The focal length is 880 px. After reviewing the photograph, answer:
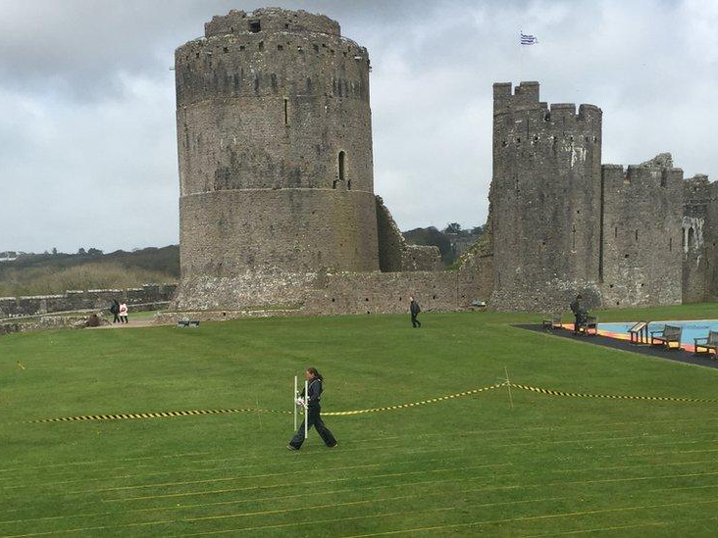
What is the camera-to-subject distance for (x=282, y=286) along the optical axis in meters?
44.2

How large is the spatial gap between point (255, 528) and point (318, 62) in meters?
36.8

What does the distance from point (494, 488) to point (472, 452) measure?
197 cm

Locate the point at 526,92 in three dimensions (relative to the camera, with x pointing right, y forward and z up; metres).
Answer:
(7.91, 41.51, 8.36)

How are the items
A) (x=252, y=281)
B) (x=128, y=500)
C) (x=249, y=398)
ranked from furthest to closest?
(x=252, y=281) > (x=249, y=398) > (x=128, y=500)

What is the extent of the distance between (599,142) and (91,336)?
24.8 m

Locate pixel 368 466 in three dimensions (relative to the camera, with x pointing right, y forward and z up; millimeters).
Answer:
(141, 13274, -2986)

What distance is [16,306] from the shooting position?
1888 inches

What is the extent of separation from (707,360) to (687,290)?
26.4 m

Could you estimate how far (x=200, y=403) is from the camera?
1865 cm

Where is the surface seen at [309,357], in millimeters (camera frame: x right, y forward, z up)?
(-1439, 25668, -2568)

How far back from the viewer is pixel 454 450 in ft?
46.4

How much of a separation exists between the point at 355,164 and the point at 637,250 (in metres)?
15.1

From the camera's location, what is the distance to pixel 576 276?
41044 mm

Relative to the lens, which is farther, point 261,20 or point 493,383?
point 261,20

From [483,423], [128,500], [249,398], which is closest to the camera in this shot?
[128,500]

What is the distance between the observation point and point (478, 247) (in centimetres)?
4452

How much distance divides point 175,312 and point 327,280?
7.82 meters

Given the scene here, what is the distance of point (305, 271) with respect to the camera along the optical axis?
4474cm

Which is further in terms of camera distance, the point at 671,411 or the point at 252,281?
the point at 252,281

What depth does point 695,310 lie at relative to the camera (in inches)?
1596

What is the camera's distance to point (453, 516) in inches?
429

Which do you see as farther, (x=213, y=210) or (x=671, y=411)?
(x=213, y=210)
